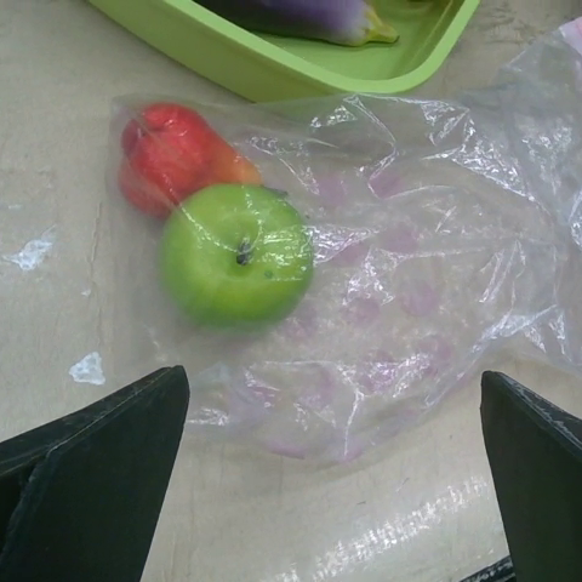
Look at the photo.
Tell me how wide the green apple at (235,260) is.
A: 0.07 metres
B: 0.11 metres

A

